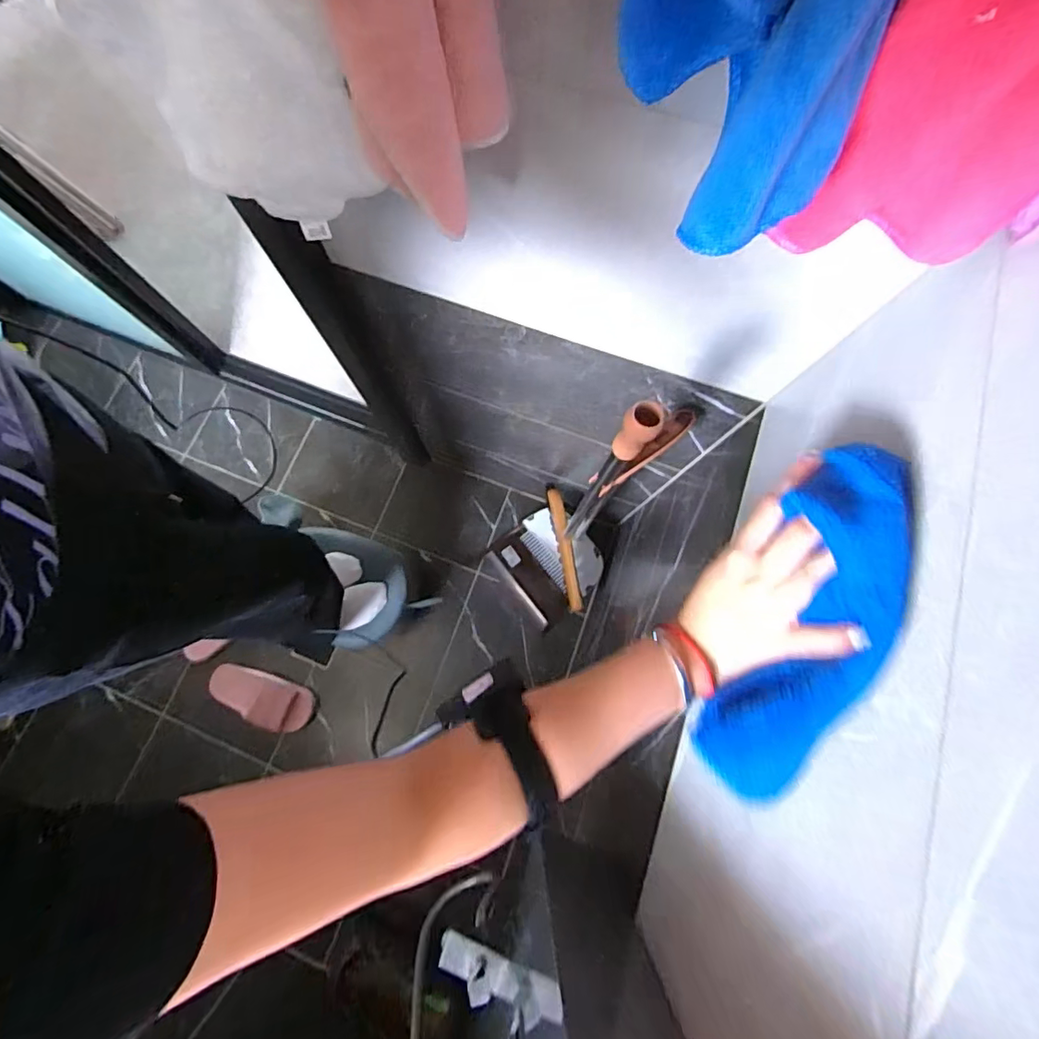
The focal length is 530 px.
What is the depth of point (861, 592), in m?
0.282
